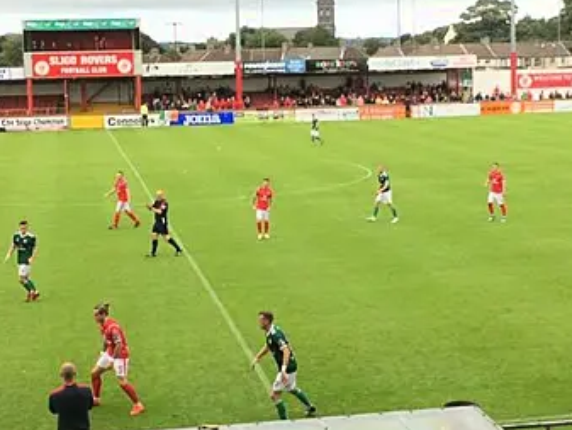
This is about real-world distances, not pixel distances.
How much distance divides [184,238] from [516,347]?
452 inches

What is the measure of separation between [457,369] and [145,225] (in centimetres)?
1433

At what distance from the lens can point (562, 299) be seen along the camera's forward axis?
18532 mm

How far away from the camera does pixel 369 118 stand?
6762cm

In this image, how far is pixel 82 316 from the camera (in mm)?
18226

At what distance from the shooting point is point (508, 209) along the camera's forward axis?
92.6 feet

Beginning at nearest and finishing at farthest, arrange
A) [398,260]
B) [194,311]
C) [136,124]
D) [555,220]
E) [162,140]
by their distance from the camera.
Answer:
[194,311]
[398,260]
[555,220]
[162,140]
[136,124]

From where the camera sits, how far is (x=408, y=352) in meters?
15.6

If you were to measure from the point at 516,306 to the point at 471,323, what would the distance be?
1433 mm

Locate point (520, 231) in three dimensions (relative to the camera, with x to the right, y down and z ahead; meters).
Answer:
(5.74, 0.41, 24.98)

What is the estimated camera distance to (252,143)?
5010cm

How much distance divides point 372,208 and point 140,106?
47957 millimetres

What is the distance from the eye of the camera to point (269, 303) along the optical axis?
62.3ft

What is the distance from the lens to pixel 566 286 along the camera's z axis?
64.0 feet

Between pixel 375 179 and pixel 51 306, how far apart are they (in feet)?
60.1

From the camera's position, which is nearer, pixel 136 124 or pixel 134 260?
pixel 134 260

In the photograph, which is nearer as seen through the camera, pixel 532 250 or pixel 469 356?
pixel 469 356

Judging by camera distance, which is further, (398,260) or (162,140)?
(162,140)

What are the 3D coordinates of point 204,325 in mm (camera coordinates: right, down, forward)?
(-1411, 1901, 17555)

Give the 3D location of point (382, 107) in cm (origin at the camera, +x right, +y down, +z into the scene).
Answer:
(665, -738, 6968)

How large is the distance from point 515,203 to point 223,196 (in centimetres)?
907

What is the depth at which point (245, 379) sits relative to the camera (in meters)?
14.6

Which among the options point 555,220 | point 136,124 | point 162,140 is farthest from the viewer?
point 136,124
